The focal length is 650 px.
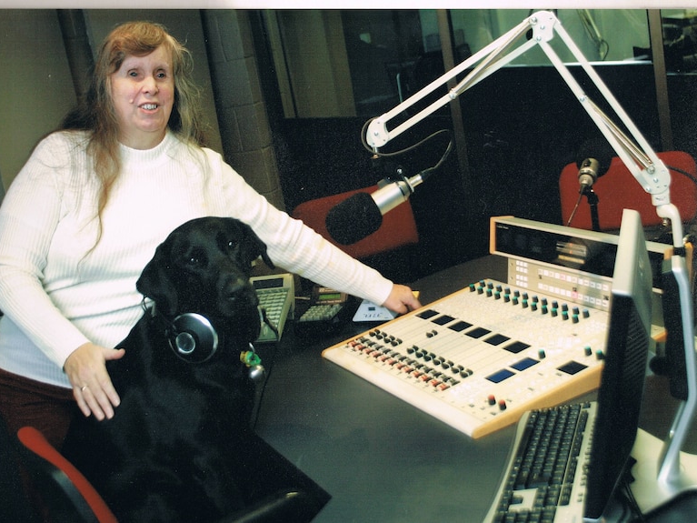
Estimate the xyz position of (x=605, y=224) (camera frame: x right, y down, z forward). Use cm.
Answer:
(87, -13, 220)

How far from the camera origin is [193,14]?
141 cm

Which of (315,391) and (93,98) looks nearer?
(93,98)

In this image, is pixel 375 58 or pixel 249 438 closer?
pixel 249 438

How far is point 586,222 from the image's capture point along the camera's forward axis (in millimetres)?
2281

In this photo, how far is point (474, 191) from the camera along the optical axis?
2258mm

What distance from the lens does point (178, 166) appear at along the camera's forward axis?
1.38 meters

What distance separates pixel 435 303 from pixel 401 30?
2.50 feet

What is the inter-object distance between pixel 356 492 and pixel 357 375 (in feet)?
1.33

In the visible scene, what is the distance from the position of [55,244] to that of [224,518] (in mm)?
592

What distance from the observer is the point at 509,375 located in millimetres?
1334

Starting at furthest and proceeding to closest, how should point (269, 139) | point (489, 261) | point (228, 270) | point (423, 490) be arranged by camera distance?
point (489, 261), point (269, 139), point (228, 270), point (423, 490)

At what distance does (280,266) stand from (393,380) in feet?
1.58

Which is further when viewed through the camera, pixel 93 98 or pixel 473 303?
pixel 473 303

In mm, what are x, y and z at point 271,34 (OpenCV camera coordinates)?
(-182, -535, 1542)

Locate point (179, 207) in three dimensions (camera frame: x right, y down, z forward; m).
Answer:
(-0.35, -0.11, 1.35)

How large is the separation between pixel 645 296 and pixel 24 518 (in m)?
1.19

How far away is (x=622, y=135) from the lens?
4.25 feet

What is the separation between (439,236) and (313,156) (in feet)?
2.18

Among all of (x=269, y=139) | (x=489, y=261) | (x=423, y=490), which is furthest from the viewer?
(x=489, y=261)

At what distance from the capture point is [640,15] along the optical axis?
81.8 inches

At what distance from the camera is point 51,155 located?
1239mm

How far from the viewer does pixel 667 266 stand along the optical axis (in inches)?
35.3
